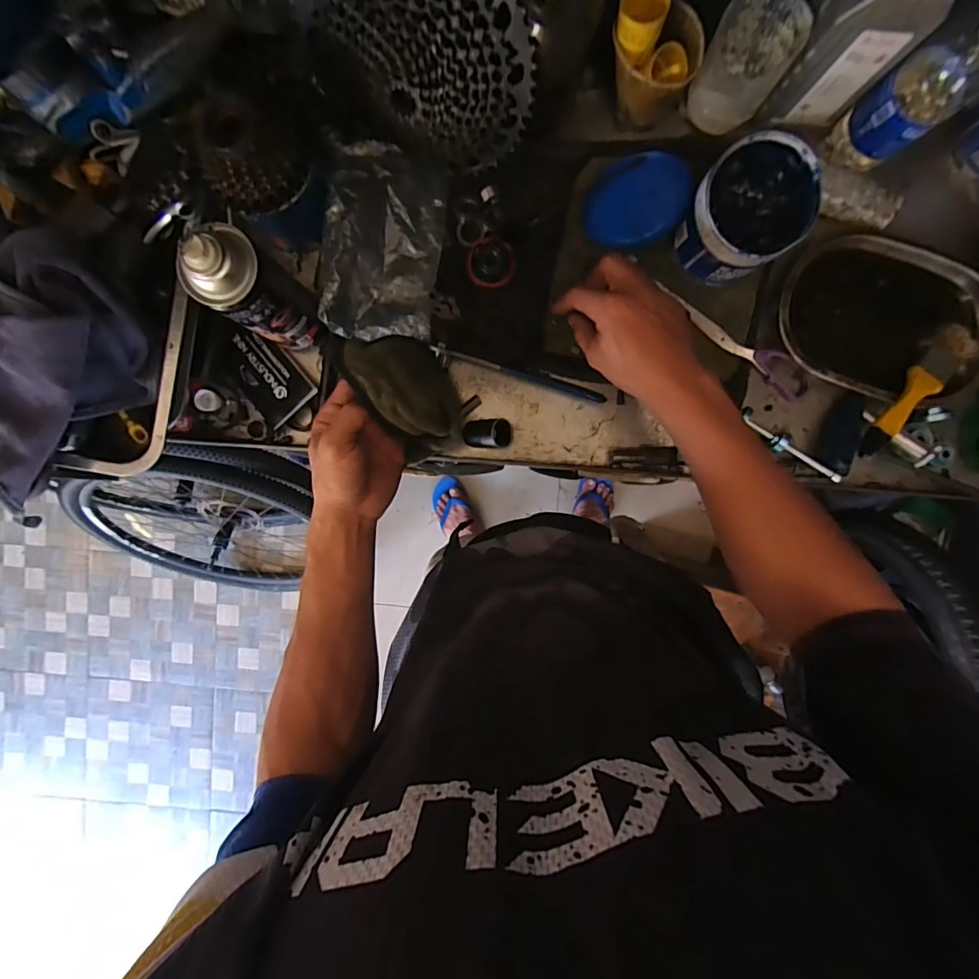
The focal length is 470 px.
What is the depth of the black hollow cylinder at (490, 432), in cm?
51.0
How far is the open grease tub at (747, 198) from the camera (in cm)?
45.1
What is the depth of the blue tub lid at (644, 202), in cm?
48.2
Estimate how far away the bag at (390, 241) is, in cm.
47.4
